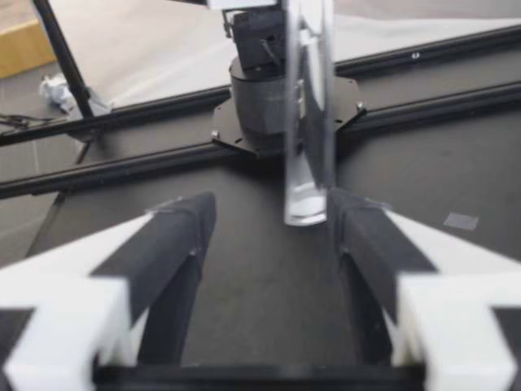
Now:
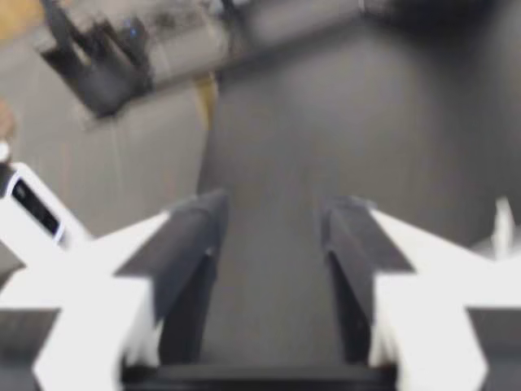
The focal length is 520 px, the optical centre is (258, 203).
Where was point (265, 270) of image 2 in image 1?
out of view
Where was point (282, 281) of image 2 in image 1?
out of view
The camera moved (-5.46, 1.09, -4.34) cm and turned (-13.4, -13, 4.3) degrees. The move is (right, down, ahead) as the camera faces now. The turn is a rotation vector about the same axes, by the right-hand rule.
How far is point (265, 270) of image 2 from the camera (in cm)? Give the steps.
Match in image 1: out of view, so can't triangulate
Depth by eye ~ 51.4 cm
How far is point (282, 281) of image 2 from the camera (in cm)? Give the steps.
Match in image 1: out of view, so can't triangulate
Depth by eye ~ 49.5 cm
